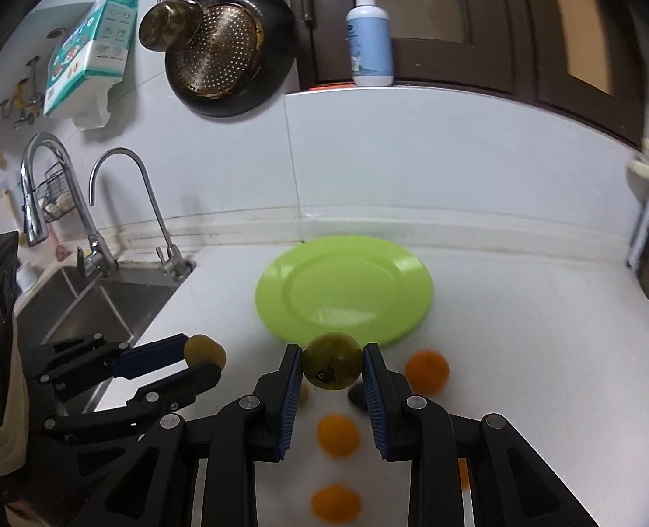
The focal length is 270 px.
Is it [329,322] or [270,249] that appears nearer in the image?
[329,322]

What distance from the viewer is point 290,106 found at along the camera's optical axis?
1.120 ft

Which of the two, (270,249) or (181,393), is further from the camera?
(270,249)

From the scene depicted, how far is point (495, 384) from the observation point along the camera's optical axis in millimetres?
203

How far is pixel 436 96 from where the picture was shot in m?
0.293

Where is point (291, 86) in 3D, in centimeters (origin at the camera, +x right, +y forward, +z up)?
(-5.2, 34.7, 27.1)

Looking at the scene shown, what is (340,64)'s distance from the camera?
0.343 m

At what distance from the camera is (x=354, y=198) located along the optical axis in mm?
410

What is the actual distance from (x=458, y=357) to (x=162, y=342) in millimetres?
263

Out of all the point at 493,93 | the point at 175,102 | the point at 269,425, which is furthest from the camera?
the point at 175,102

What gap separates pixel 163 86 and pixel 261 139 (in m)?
0.227

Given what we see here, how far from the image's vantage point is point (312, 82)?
370 millimetres

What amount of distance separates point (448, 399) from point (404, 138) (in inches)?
12.92

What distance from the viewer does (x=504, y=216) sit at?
0.364 meters

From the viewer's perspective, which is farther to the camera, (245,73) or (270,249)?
(270,249)

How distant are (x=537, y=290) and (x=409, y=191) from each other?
0.801 ft

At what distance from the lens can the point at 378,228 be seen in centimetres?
41.4

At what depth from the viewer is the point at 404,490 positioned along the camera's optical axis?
0.466 feet

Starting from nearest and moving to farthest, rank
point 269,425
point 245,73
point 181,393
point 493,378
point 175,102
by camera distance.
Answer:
point 269,425
point 181,393
point 493,378
point 245,73
point 175,102

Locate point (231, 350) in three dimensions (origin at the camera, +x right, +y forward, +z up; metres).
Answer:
(-0.106, 0.280, -0.096)

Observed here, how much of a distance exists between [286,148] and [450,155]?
244 mm

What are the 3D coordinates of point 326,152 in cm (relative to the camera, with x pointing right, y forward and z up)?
(0.2, 37.6, 16.4)

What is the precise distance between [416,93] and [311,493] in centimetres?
45.2
